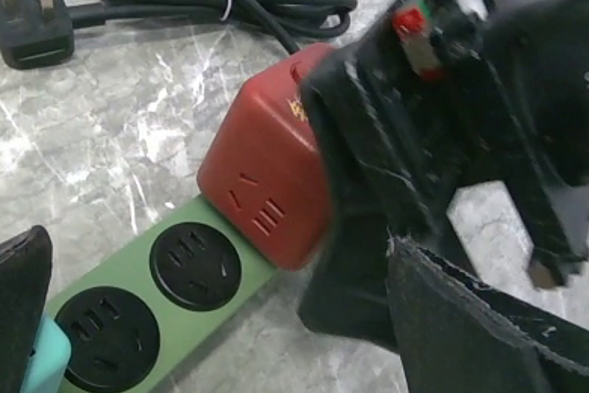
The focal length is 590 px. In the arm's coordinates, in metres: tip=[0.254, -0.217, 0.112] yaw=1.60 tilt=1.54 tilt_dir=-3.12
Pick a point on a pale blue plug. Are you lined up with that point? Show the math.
Pale blue plug: pixel (52, 348)
Going straight down, the gripper lands at: (144, 346)
Error right in the picture ≈ -0.033 m
Error up in the picture ≈ -0.022 m
Picture right, in the arm's axes = (cos(yaw), sin(yaw)) = (cos(1.60), sin(1.60)) = (-0.029, 1.000)
Picture up, in the arm's axes = (-sin(yaw), cos(yaw)) = (-1.000, -0.029)
Move = error right × picture right + error up × picture up = -0.033 × (-0.029, 1.000) + (-0.022) × (-1.000, -0.029) = (0.023, -0.032) m
Goal = tip + move = (0.254, -0.217) + (0.023, -0.032) = (0.277, -0.249) m
Length of the move = √(0.023² + (-0.032)²) = 0.039 m
Lined up (within 0.02 m)? 0.039 ≥ 0.02, so no
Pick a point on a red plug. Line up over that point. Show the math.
Red plug: pixel (260, 174)
Going straight down, the gripper lands at: (144, 346)
Error right in the picture ≈ 0.025 m
Error up in the picture ≈ 0.051 m
Picture right, in the arm's axes = (cos(yaw), sin(yaw)) = (cos(1.60), sin(1.60)) = (-0.029, 1.000)
Picture up, in the arm's axes = (-sin(yaw), cos(yaw)) = (-1.000, -0.029)
Move = error right × picture right + error up × picture up = 0.025 × (-0.029, 1.000) + 0.051 × (-1.000, -0.029) = (-0.052, 0.024) m
Goal = tip + move = (0.254, -0.217) + (-0.052, 0.024) = (0.202, -0.193) m
Length of the move = √((-0.052)² + 0.024²) = 0.057 m
Already lined up (within 0.02 m)? 0.057 ≥ 0.02, so no
